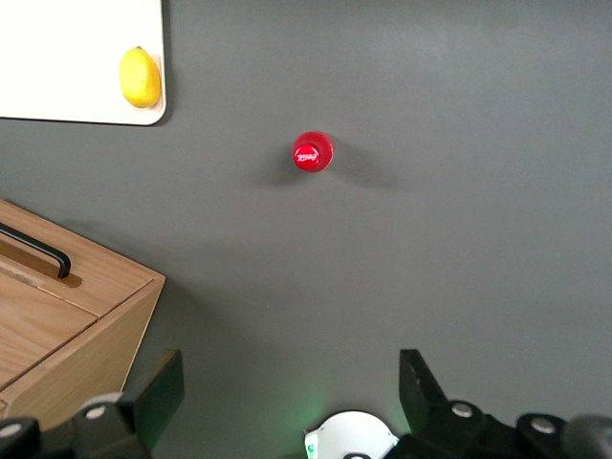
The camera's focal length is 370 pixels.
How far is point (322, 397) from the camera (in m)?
0.701
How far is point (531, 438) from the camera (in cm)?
8.6
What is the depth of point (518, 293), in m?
0.623
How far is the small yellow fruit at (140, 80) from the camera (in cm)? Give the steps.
Physical size ≈ 8.3 cm
Edge pixels: (140, 47), (140, 107)
Size in the image = 107 − 47 = 60 px
Depth = focal length × physical size ÷ size in the image = 370 × 8.3 ÷ 60 = 51.2 cm
